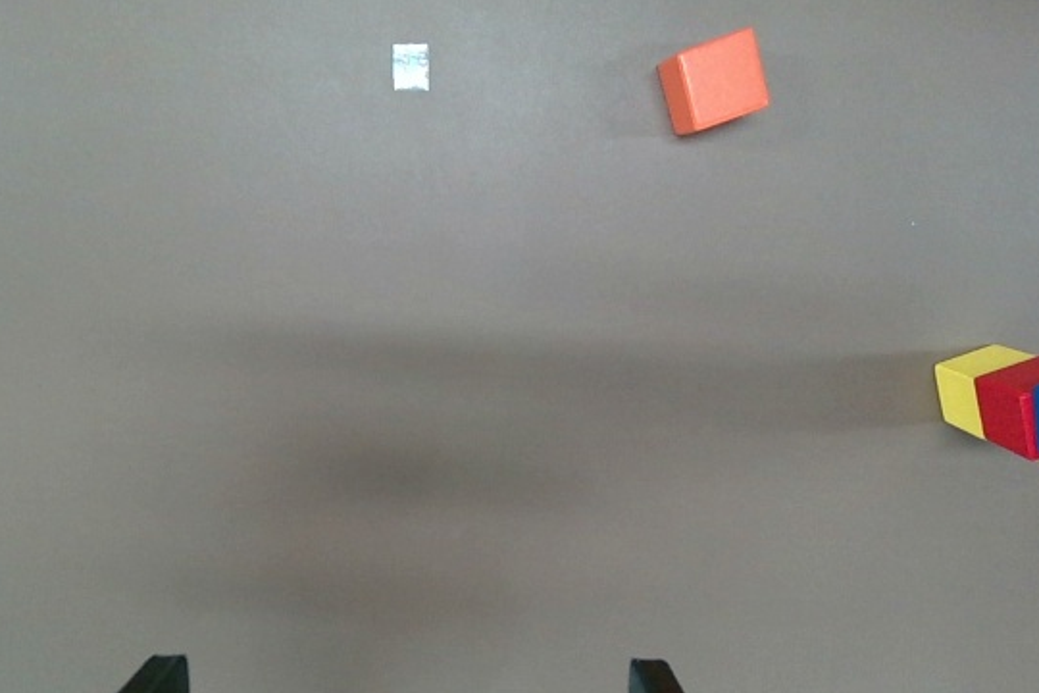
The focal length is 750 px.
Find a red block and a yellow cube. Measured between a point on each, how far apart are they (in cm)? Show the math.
Red block: at (1005, 393), depth ≈ 49.8 cm
Yellow cube: at (955, 374), depth ≈ 54.3 cm
Gap across the image ≈ 1.5 cm
Depth gap = 54.3 - 49.8 = 4.5 cm
Distance = √(gap across the image² + depth gap²) = √(1.5² + 4.5²) = 4.7 cm
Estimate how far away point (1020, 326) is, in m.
0.556
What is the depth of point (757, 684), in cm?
64.3
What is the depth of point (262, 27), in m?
0.502
